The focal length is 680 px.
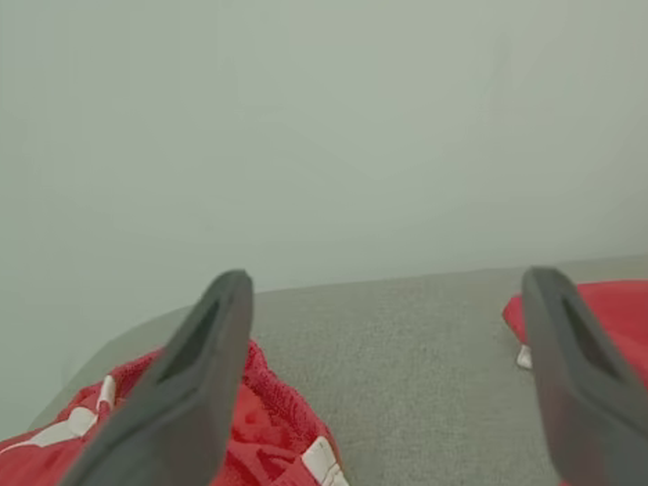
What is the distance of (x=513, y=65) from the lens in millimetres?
577

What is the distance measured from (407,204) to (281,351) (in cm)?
25.4

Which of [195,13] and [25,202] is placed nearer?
[195,13]

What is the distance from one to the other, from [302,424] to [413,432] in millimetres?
55

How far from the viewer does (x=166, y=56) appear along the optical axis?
62.0 centimetres

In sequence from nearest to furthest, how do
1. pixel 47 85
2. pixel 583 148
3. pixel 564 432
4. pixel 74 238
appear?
pixel 564 432
pixel 583 148
pixel 47 85
pixel 74 238

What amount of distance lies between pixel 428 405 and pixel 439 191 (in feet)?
1.055

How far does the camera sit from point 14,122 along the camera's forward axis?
0.665 m

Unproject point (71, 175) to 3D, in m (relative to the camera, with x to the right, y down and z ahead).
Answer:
(-0.247, -0.066, 0.675)

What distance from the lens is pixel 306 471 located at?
10.72 inches

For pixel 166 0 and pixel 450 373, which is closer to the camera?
pixel 450 373

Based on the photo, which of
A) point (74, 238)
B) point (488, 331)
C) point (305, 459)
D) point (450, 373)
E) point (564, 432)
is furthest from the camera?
point (74, 238)

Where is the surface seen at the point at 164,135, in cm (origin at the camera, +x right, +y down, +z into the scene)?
(-15.0, -10.1, 64.7)

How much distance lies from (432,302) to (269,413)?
0.499 feet

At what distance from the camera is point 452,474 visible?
295mm

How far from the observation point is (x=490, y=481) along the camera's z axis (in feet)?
0.936

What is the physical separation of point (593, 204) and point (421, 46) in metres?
0.217

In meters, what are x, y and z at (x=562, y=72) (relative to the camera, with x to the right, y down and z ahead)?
(0.208, -0.149, 0.572)

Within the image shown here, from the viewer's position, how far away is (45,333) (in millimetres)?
750

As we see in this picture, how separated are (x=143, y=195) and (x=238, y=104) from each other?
136 mm

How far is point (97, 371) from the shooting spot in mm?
486

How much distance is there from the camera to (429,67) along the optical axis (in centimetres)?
58.8
